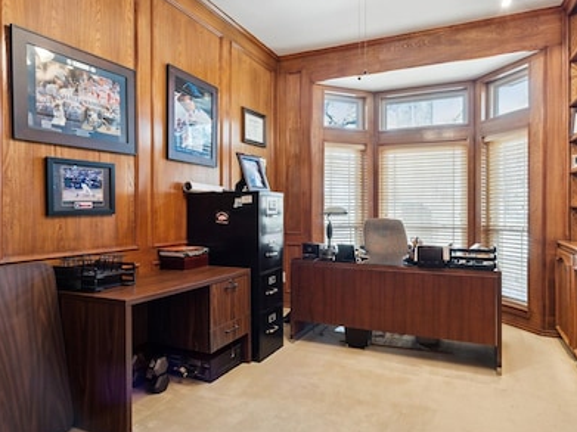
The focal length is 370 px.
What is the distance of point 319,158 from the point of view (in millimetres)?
4661

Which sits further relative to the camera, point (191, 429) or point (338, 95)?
point (338, 95)

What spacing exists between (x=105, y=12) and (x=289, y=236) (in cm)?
292

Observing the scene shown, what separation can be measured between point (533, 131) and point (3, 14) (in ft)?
13.8

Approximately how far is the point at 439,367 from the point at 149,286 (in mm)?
2210

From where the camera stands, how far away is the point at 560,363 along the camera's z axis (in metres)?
2.73

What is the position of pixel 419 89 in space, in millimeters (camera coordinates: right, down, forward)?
(1742, -1656, 4682)

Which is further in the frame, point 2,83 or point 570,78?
point 570,78

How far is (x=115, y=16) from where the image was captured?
2.76m

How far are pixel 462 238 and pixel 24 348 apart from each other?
430cm

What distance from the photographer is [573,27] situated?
3199 mm

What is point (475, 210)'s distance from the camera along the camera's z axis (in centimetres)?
432

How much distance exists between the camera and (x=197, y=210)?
333cm

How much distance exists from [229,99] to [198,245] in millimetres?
1600

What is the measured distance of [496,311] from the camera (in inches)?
105

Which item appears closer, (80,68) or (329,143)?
(80,68)

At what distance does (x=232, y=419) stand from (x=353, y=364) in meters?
1.11

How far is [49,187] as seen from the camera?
92.0 inches

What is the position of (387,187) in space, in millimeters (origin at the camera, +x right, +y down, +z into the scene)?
(1375, -379, 4911)

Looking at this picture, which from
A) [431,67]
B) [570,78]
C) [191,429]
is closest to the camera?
[191,429]

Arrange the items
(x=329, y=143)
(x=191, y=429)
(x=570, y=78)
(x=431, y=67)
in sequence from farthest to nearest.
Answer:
(x=329, y=143) > (x=431, y=67) > (x=570, y=78) > (x=191, y=429)

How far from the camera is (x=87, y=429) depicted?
2.18 m

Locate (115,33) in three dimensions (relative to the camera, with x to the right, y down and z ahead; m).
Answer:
(-1.19, -1.29, 2.76)
